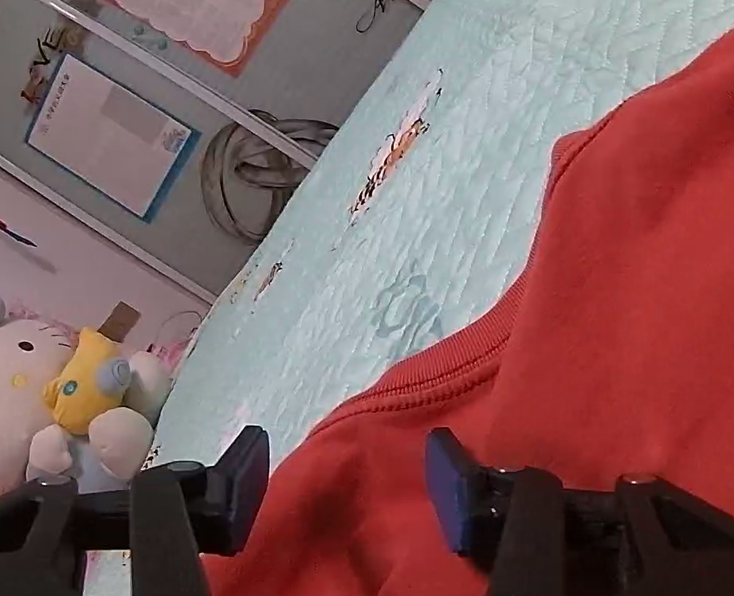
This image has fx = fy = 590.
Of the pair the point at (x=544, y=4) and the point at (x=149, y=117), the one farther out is the point at (x=149, y=117).
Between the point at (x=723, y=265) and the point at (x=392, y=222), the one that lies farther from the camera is the point at (x=392, y=222).
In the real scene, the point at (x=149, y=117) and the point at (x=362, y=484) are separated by 2.116 m, point to point.
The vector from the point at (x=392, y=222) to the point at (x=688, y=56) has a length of 0.227 m.
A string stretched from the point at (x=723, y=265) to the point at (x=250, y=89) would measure 2.042 m.
